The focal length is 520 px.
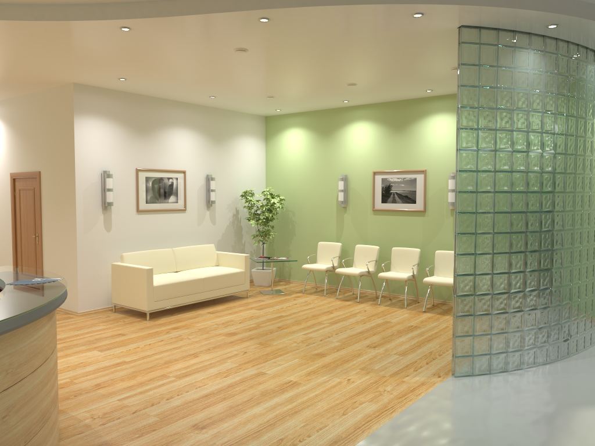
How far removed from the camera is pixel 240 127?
996 centimetres

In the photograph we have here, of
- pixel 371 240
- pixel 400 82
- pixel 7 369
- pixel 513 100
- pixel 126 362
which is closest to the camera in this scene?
pixel 7 369

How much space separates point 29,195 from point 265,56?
190 inches

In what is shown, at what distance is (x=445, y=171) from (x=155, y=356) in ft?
17.2

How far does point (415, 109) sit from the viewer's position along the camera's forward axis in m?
8.51

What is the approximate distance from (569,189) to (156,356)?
479cm

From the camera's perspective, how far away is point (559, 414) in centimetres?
417

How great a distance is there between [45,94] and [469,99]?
6.23 meters

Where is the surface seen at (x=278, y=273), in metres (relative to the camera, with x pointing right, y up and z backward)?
(-0.38, -1.04, -10.50)

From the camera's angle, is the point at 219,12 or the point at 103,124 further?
the point at 103,124

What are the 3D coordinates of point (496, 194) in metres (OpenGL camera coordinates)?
(1.93, 0.28, -5.00)

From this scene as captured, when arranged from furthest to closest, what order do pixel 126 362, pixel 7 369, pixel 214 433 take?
pixel 126 362
pixel 214 433
pixel 7 369

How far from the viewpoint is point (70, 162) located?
24.4 feet

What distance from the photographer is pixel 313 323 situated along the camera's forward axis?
279 inches

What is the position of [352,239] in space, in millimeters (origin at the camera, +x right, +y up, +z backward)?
(999, -301, -9372)

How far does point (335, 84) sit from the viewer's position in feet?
24.3

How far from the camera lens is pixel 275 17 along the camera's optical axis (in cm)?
458

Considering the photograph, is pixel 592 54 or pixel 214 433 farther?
pixel 592 54

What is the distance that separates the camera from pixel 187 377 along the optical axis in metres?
4.99

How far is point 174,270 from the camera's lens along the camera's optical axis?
8.32 meters

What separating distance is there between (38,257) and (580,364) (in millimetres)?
7697

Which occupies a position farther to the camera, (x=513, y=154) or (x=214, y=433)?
(x=513, y=154)

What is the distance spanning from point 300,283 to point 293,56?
17.2 ft
